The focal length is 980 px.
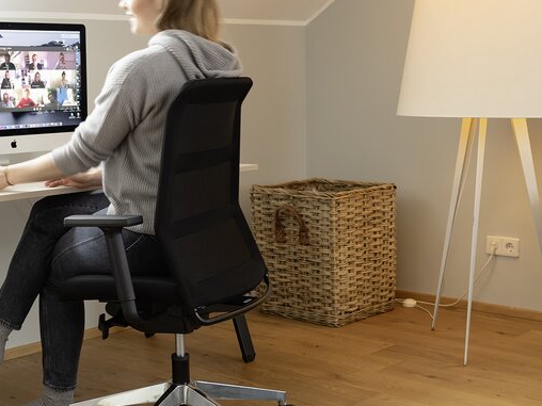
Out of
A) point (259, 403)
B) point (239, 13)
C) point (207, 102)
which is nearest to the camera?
point (207, 102)

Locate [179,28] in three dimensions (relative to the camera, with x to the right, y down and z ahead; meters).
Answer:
(-0.23, -0.44, 2.45)

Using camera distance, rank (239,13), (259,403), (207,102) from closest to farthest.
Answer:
1. (207,102)
2. (259,403)
3. (239,13)

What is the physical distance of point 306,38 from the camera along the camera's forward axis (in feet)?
14.3

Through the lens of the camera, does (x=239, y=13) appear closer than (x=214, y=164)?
No

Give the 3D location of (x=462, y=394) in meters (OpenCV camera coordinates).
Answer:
(0.56, 0.56, 2.93)

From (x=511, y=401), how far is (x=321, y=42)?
1974 millimetres

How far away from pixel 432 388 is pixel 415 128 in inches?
55.2

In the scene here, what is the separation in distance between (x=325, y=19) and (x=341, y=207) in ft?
3.35

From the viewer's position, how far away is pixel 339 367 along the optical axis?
3201mm

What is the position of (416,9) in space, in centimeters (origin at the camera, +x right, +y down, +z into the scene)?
(49, -65, 333)

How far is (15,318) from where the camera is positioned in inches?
102

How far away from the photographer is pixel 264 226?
3.86m

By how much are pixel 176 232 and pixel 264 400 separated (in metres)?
0.73

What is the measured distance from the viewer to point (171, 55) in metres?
2.32

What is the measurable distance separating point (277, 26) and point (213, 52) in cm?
190

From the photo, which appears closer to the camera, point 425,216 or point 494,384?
point 494,384

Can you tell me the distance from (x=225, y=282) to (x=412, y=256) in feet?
6.54

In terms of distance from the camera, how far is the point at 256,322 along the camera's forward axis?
377cm

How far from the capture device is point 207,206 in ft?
7.55

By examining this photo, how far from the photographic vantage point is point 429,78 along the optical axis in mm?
3249

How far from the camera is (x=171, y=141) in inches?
83.3

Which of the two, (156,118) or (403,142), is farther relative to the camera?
(403,142)
